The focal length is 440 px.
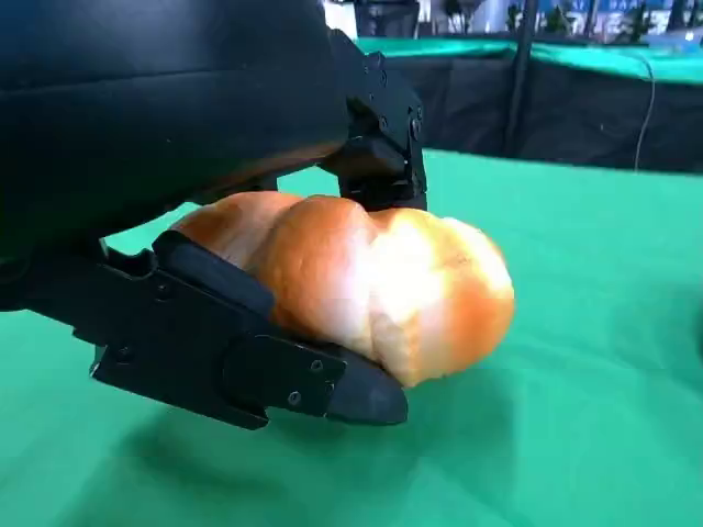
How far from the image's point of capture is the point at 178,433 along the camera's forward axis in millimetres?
150

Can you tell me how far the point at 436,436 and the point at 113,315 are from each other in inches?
4.46

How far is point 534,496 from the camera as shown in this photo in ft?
0.42

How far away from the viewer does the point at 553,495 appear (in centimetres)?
12.9

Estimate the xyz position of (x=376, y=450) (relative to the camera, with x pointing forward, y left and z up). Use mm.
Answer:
(144, -6, -62)

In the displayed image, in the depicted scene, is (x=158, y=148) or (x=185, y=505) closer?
(x=158, y=148)

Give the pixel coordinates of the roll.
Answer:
(363,286)

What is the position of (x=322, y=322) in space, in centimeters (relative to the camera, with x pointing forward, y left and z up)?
(10.3, 0.8, -1.4)

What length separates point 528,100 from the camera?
0.81 metres

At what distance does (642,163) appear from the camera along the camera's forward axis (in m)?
0.81

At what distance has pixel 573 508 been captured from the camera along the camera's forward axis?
12.5 cm

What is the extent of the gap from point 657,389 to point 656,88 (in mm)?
799

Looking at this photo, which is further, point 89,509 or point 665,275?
point 665,275

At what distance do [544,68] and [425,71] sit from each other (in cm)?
21.7

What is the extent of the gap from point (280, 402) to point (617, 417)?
0.424 feet

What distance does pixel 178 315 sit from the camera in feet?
0.26

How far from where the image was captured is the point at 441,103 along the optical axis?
2.828 ft

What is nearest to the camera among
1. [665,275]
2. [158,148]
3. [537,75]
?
[158,148]
